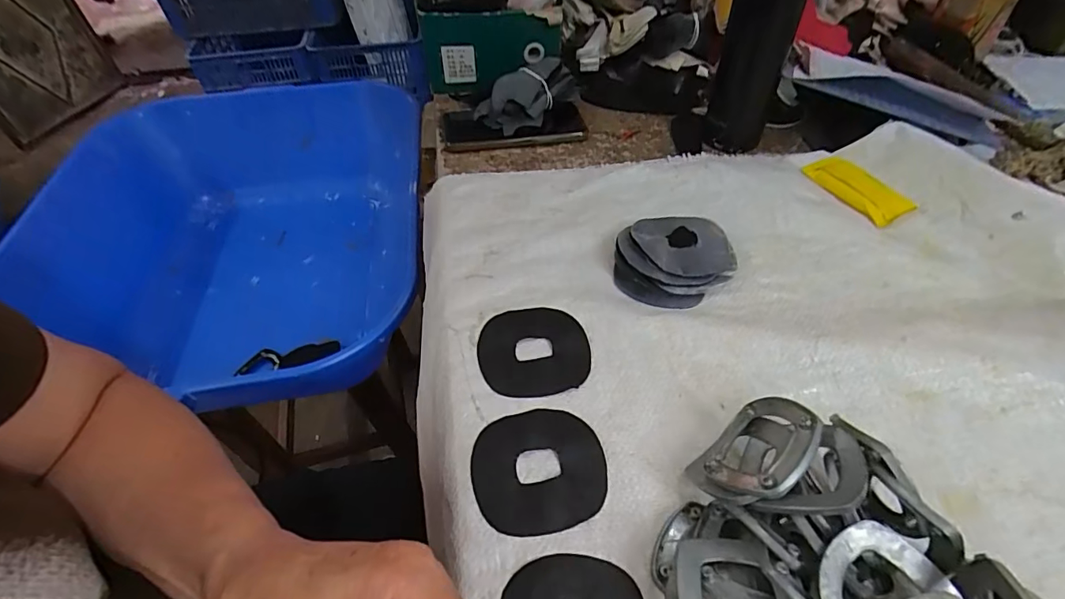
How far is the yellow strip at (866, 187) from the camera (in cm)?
48.6
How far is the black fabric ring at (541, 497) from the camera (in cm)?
30.5
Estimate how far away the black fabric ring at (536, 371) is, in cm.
36.4
